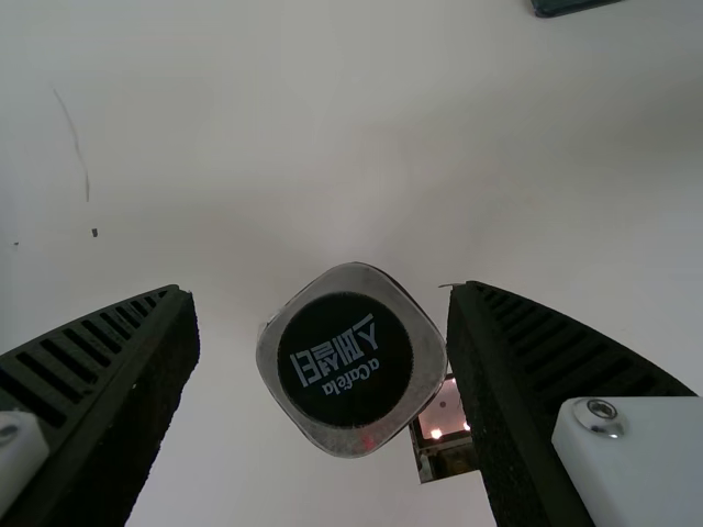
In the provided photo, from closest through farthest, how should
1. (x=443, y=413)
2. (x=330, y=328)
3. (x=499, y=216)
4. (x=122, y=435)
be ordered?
(x=122, y=435)
(x=330, y=328)
(x=443, y=413)
(x=499, y=216)

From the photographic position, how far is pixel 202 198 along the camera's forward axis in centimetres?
30.7

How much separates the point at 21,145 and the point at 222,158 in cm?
15.7

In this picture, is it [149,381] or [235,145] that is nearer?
[149,381]

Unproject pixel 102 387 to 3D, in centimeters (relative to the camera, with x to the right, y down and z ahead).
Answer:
(-4.7, 2.5, 8.0)

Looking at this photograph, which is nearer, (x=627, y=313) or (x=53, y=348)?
(x=53, y=348)

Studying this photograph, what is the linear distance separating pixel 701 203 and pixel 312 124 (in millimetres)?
276

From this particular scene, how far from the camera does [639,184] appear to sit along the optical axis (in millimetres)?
295

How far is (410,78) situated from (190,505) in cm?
32.8

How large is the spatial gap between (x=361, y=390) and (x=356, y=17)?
30.6cm

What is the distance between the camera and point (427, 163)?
30.5 centimetres

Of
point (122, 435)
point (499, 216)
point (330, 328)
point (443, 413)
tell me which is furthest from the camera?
point (499, 216)

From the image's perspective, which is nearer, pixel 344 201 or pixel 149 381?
pixel 149 381

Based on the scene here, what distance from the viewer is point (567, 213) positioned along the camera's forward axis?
29.3cm

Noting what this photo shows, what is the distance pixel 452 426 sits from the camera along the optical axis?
0.270 meters

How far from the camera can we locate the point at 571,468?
6.3 centimetres

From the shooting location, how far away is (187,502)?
268 mm

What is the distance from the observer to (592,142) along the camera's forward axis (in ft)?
0.993

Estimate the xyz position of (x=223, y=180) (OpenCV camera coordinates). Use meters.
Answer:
(-0.092, -0.055, 0.309)

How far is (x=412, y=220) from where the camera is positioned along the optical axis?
297 millimetres

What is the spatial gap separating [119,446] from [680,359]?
32.1 centimetres

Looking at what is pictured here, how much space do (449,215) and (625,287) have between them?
0.409 feet

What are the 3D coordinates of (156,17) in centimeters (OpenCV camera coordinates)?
(-15.6, -19.1, 33.8)
